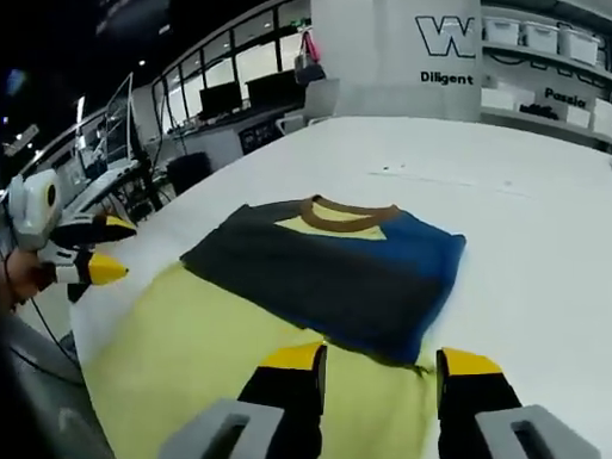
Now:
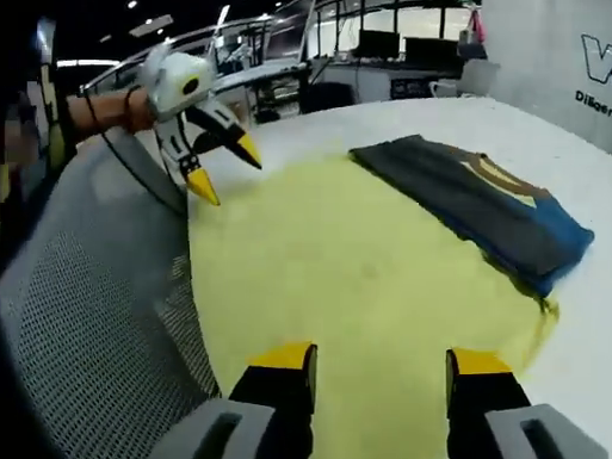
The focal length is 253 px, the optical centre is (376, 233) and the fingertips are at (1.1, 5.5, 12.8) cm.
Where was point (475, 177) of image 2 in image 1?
[306, 236]
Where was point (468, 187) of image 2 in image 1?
[302, 255]
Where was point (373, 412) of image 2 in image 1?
out of view
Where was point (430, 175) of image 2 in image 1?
[260, 259]
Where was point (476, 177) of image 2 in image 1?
[308, 235]
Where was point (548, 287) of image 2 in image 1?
[416, 348]
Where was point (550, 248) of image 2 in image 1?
[410, 292]
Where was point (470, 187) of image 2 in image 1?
[304, 254]
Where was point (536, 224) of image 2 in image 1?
[387, 266]
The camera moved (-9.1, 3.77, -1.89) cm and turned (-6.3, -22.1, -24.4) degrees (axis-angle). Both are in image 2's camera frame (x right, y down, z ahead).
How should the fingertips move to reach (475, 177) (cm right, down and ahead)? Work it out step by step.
Match in image 1: (306, 236)
Lens distortion: too large to triangulate
Estimated depth ≈ 30.9 cm
Right of the camera ≈ 13.1 cm
Down from the camera ≈ -7.5 cm
From the fingertips = (right, down, depth) − fingertips = (13.1, -7.5, 30.9) − (1.1, 5.5, 12.8) = (12.0, -13.0, 18.1) cm
Would the fingertips close on that exact spot? no
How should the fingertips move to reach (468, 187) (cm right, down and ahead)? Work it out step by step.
Match in image 1: (302, 255)
Lens distortion: too large to triangulate
Estimated depth ≈ 29.3 cm
Right of the camera ≈ 11.4 cm
Down from the camera ≈ -5.7 cm
From the fingertips = (right, down, depth) − fingertips = (11.4, -5.7, 29.3) − (1.1, 5.5, 12.8) = (10.3, -11.2, 16.5) cm
Would the fingertips close on that exact spot? no
